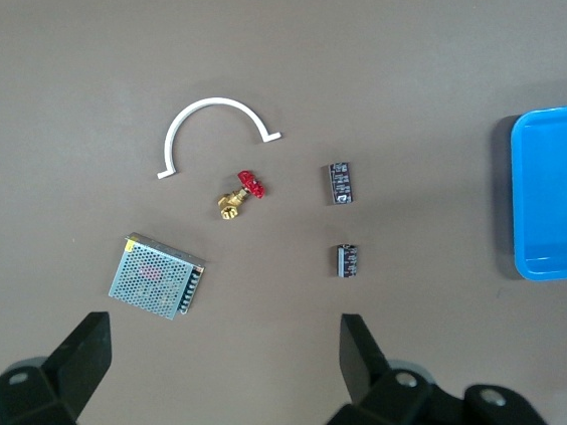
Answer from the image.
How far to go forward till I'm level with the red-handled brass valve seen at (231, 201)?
17.1 in
